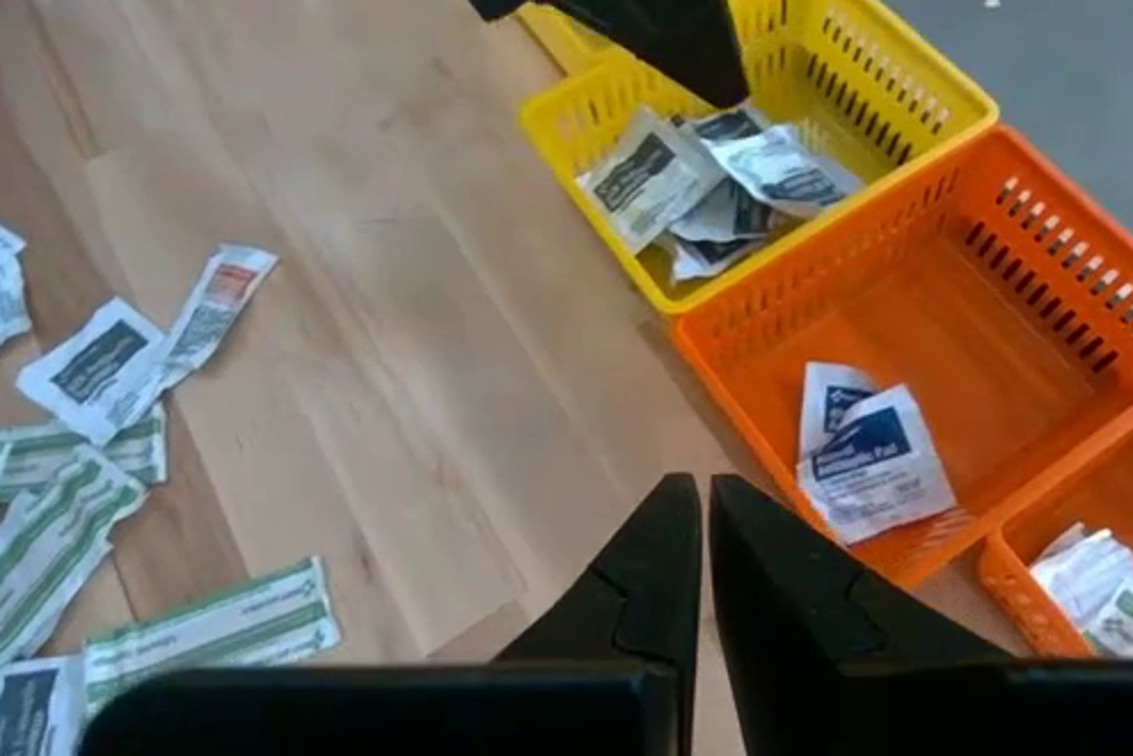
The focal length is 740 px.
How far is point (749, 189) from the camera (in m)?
0.296
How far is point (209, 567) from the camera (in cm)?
28.3
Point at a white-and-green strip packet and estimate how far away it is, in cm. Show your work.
Pixel: (264, 624)
Opposite edges: (87, 689), (327, 600)
Size in pixels = sqrt((327 - 87)^2 + (689 - 600)^2) = 256 px
Physical size ≈ 8.7 cm
Distance from the camera = focal length * physical size / size in pixels = 740 * 8.7 / 256 = 25.1 cm
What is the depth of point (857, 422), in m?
0.276
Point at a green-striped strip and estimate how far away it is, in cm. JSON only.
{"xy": [85, 475], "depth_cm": 29.6}
